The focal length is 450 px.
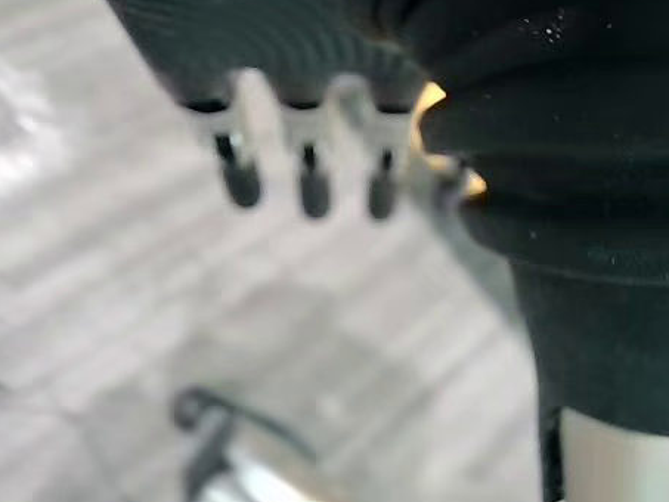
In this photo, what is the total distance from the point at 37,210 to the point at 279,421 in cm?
40.7

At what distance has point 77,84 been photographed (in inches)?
25.57

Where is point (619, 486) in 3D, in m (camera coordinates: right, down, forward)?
(0.049, 0.040, 0.073)

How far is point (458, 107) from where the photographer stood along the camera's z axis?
71mm

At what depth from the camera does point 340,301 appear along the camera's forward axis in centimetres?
60.1

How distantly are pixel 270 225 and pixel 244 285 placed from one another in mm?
96

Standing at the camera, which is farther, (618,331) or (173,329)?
(173,329)

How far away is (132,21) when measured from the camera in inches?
3.81

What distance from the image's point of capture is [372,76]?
117mm

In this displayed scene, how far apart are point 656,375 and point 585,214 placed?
0.087ft

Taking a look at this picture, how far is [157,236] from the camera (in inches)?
23.16

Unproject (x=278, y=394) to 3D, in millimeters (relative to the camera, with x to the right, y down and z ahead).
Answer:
(-70, 179, 536)

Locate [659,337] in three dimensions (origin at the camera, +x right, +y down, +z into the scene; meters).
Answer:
(0.045, 0.012, 0.062)

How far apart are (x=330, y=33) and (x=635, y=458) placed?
0.312 feet

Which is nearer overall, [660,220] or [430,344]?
[660,220]

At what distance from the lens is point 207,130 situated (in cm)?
15.6

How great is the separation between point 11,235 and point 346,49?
604mm

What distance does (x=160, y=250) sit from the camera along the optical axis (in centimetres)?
58.2

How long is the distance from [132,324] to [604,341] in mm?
558

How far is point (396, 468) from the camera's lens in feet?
1.74

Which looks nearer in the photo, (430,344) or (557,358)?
(557,358)

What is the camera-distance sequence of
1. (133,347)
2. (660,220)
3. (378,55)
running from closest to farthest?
(660,220) < (378,55) < (133,347)

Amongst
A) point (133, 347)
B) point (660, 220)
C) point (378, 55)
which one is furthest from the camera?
point (133, 347)
